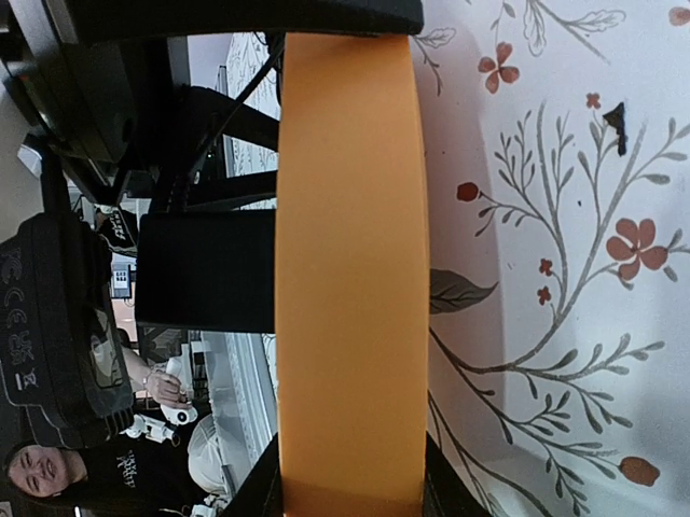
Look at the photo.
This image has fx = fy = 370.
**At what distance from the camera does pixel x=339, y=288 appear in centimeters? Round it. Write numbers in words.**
seven centimetres

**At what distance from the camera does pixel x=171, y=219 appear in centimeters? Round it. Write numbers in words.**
ten centimetres

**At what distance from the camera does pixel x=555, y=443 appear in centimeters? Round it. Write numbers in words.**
seven centimetres

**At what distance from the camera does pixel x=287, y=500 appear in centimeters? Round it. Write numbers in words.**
seven centimetres

